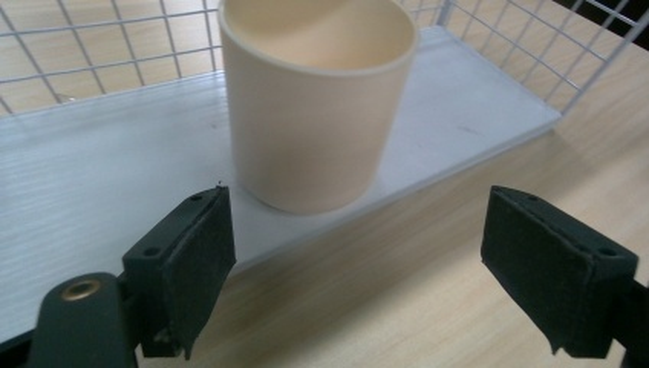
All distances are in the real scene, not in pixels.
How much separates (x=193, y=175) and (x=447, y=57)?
25.1cm

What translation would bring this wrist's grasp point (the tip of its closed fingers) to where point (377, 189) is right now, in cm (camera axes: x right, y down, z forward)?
(2.2, -0.4, 8.7)

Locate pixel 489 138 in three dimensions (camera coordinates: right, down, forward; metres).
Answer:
(0.121, -0.033, 0.244)

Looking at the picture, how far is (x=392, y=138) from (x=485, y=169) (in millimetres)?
77

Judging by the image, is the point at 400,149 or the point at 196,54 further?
the point at 196,54

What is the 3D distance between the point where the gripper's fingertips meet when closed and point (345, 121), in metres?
0.04

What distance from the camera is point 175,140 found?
0.20 metres

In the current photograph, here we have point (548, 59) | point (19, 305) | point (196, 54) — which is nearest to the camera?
point (19, 305)

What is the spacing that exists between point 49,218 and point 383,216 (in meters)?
0.18

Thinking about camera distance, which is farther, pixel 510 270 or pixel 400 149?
pixel 400 149

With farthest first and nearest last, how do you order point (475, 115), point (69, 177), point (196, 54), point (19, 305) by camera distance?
point (196, 54) > point (475, 115) > point (69, 177) > point (19, 305)

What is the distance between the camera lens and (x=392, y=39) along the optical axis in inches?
6.06

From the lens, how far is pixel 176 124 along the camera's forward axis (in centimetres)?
21.2

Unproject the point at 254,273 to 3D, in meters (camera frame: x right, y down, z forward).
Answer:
(-0.037, 0.047, 0.175)

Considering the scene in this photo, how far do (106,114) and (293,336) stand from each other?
0.581ft

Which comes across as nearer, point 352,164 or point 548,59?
point 352,164

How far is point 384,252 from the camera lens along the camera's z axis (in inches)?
7.59

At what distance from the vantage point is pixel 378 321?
0.552ft

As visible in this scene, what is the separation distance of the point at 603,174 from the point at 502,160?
0.276 feet

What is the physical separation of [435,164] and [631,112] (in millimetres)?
252

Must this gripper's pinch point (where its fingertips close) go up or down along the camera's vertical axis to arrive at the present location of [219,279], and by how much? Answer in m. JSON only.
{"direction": "down", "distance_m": 0.018}

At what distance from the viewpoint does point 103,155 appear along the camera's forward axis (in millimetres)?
189

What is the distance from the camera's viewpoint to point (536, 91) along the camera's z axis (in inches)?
12.70

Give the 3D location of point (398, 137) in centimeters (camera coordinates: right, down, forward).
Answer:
(5.1, -3.3, 23.2)

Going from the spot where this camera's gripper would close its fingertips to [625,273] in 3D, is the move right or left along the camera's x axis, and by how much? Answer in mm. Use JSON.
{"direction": "right", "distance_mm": 47}

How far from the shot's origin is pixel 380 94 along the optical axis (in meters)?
0.12

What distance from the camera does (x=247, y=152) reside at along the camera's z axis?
0.514 feet
